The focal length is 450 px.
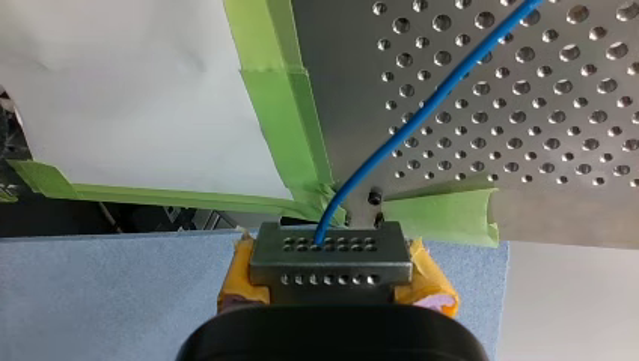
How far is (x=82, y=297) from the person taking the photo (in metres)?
0.472

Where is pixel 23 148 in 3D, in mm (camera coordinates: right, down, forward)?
(-284, -43, 434)

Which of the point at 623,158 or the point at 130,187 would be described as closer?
the point at 623,158

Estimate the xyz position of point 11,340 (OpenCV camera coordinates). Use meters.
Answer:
(-0.365, 0.174, 0.533)

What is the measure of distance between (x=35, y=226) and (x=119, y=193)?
14.16 inches

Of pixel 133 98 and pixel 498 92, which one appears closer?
pixel 498 92

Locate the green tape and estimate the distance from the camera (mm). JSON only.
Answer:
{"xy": [279, 97], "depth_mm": 292}

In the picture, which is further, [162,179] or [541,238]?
[162,179]

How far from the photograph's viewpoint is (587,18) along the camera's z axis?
0.210 metres

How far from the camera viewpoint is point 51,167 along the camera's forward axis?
1.445 feet

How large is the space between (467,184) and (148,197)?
29.6 cm

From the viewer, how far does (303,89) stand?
0.282m

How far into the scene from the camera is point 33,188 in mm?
480

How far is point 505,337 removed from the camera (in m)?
0.724

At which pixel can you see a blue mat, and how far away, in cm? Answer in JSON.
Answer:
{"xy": [113, 294], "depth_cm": 46.3}

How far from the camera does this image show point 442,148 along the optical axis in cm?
29.1

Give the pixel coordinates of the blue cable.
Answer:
(421, 113)

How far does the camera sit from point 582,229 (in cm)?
31.5

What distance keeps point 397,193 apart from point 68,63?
25.6 centimetres

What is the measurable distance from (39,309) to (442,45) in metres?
0.491
